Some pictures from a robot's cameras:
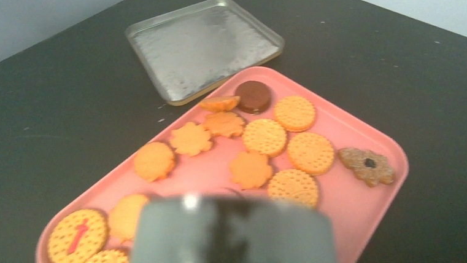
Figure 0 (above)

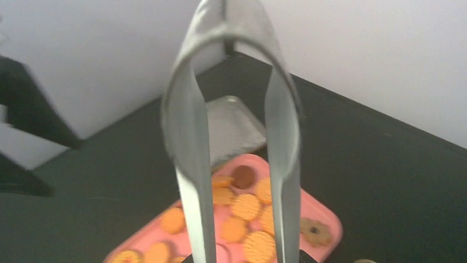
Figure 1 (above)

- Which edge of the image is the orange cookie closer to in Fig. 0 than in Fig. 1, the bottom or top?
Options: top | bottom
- top
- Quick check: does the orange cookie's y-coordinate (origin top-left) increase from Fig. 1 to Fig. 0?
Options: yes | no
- no
